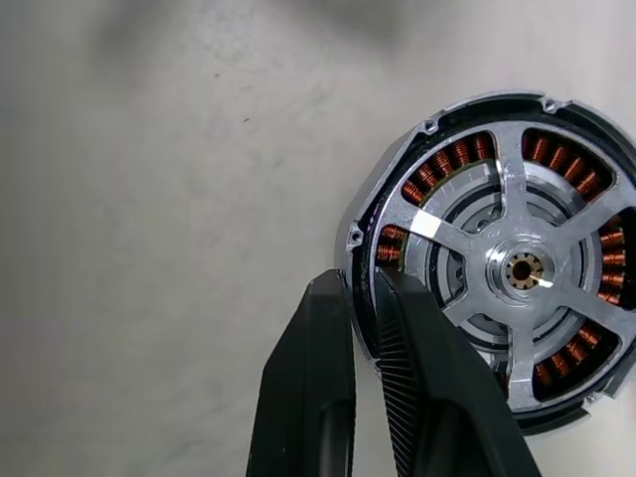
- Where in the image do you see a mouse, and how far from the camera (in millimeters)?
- Not in the image
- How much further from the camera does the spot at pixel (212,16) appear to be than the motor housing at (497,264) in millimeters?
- Approx. 22 mm
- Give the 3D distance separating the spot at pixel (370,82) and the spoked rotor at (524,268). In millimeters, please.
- Approx. 78 mm
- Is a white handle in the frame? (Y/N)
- N
